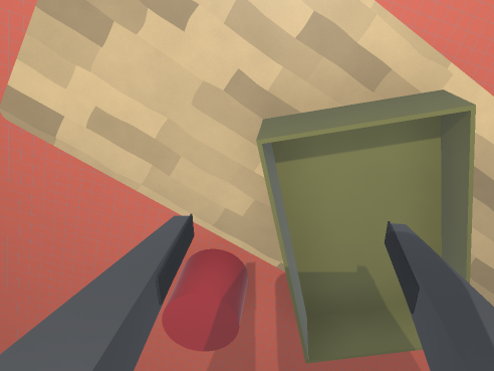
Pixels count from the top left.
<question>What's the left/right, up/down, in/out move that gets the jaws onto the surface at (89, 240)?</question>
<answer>left by 0.181 metres, then down by 0.118 metres, then forward by 0.160 metres</answer>
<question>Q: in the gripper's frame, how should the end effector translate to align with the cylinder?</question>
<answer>left by 0.066 metres, then down by 0.133 metres</answer>
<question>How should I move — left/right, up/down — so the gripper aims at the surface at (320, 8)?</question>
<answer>right by 0.018 metres, then up by 0.068 metres</answer>
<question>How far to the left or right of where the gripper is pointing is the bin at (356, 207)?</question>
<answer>right by 0.052 metres</answer>
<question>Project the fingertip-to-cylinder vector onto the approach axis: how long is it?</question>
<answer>about 0.105 metres</answer>
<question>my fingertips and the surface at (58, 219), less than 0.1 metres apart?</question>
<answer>nope</answer>
